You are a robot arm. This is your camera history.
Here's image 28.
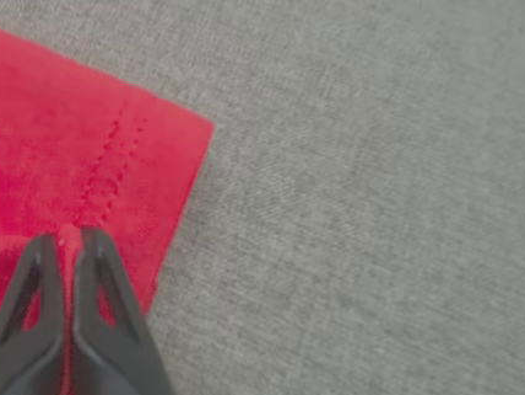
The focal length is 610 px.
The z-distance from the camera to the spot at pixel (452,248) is 13.3cm.
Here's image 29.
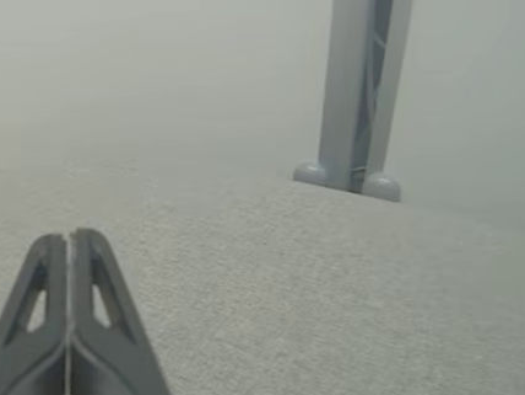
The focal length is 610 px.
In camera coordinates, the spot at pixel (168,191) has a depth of 42.0cm.
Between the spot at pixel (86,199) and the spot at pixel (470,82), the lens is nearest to the spot at pixel (86,199).
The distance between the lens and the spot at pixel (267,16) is 68.6cm.
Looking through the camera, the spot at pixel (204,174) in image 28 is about 12.2cm away.
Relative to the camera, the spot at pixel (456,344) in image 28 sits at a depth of 12.6cm.
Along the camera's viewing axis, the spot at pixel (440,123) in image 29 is 68.3cm out.
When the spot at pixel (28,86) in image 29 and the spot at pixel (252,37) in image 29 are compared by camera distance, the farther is the spot at pixel (28,86) in image 29.
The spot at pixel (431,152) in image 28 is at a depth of 14.1cm.
